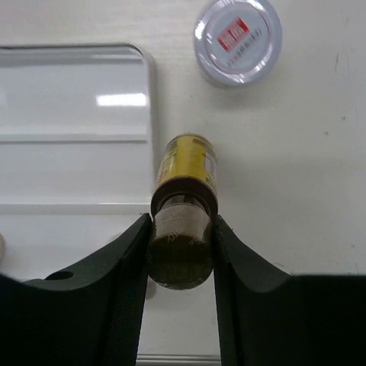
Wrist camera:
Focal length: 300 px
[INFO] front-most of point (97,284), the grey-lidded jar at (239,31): point (97,284)
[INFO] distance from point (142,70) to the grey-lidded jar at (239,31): 0.12 m
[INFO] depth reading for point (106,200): 0.34 m
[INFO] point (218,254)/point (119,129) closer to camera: point (218,254)
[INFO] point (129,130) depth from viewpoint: 0.32 m
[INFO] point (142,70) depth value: 0.30 m
